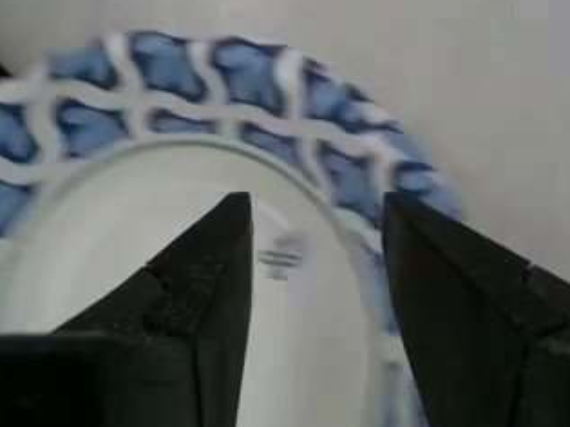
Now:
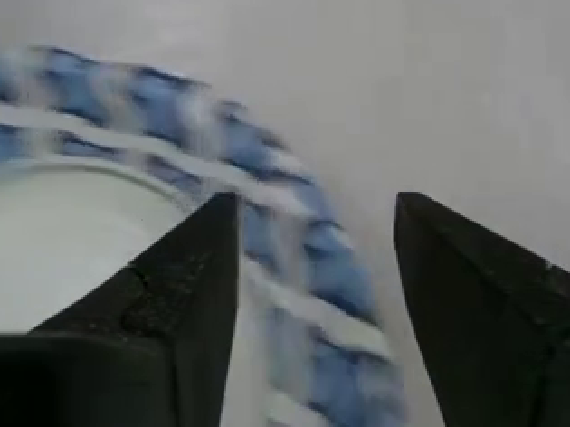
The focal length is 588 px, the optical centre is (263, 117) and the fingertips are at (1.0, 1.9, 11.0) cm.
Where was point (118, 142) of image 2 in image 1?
[211, 113]
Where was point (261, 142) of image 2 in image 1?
[347, 97]
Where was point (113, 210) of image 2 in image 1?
[212, 180]
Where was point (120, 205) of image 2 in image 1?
[218, 174]
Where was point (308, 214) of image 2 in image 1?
[401, 160]
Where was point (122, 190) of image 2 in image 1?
[219, 160]
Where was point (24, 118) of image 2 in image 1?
[122, 101]
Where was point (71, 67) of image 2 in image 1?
[163, 47]
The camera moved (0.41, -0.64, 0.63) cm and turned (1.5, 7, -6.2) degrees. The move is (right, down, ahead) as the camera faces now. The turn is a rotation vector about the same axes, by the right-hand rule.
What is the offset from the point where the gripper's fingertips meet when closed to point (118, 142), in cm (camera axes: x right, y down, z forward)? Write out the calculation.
Match in image 1: (211, 113)
Lens distortion: small
Corrected for the turn = (211, 113) rotated by (-1.5, -7, 6.2) degrees = (137, 119)
Shift in y = 119 - 142 = -23 px
Pixels from centre = 119 - 117 = 2 px
Depth = (focal length * move down - pixels from centre * move ahead) / shift = (588 * (-0.64) - 2 * 0.63) / (-23) = (-376.32 - 1.26) / (-23) = -377.58 / (-23) = 16.4 cm
Right of the camera = (x - centre x) * depth / focal length = (118 - 263) * 16.4 / 588 = -4.0 cm
Down from the camera = (y - centre y) * depth / focal length = (142 - 117) * 16.4 / 588 = 0.7 cm
Offset = (right, down, depth) - fingertips = (-4.0, 0.7, 16.4) - (1.0, 1.9, 11.0) = (-5.0, -1.2, 5.4) cm
Between the fingers? no
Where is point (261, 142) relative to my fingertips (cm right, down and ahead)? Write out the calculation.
Match in image 1: (347, 97)
Lens distortion: small
Corrected for the turn = (347, 97) rotated by (-1.5, -7, 6.2) degrees = (276, 118)
Shift in y = 118 - 142 = -24 px
Pixels from centre = 118 - 117 = 1 px
Depth = (focal length * move down - pixels from centre * move ahead) / shift = (588 * (-0.64) - 1 * 0.63) / (-24) = (-376.32 - 0.63) / (-24) = -376.95 / (-24) = 15.7 cm
Right of the camera = (x - centre x) * depth / focal length = (261 - 263) * 15.7 / 588 = -0.1 cm
Down from the camera = (y - centre y) * depth / focal length = (142 - 117) * 15.7 / 588 = 0.7 cm
Offset = (right, down, depth) - fingertips = (-0.1, 0.7, 15.7) - (1.0, 1.9, 11.0) = (-1.1, -1.2, 4.7) cm
Between the fingers? no
